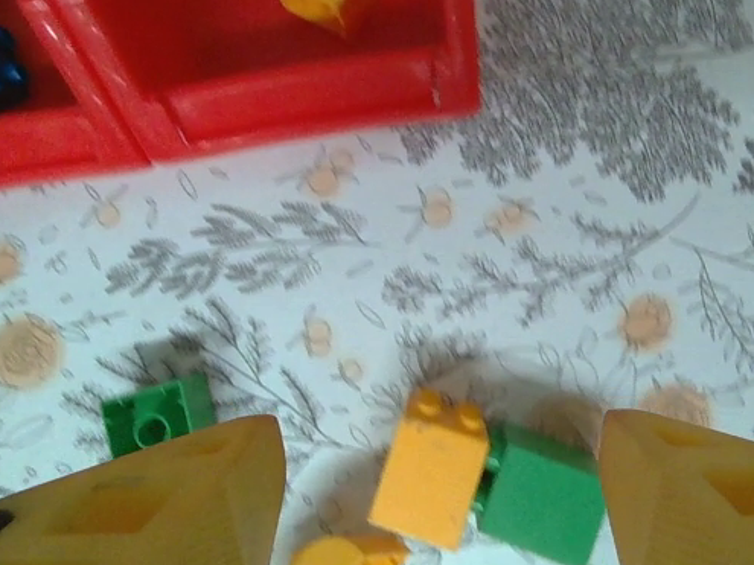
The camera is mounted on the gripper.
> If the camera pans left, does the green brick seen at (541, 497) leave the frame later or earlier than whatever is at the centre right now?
Earlier.
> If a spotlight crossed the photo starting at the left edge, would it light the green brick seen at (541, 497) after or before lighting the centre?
After.
